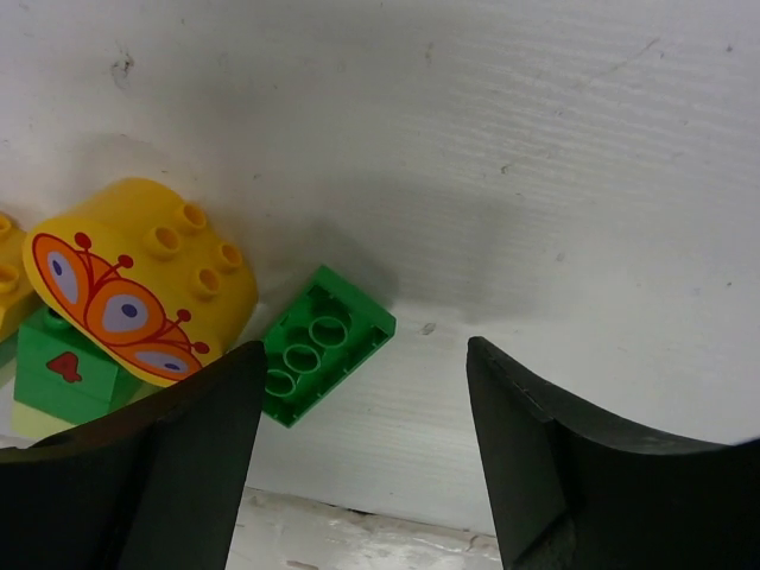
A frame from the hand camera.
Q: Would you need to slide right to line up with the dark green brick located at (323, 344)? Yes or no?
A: No
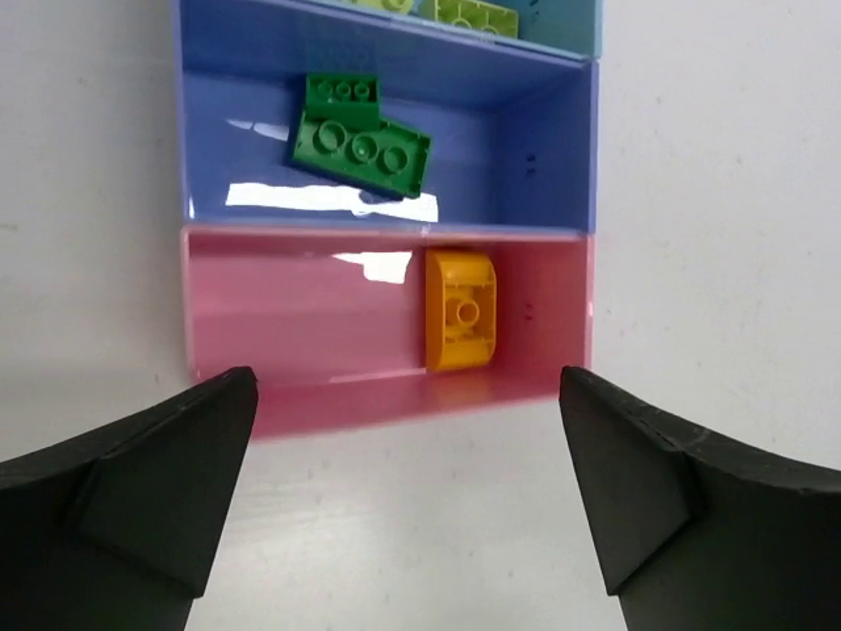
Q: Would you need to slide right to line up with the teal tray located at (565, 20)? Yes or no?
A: Yes
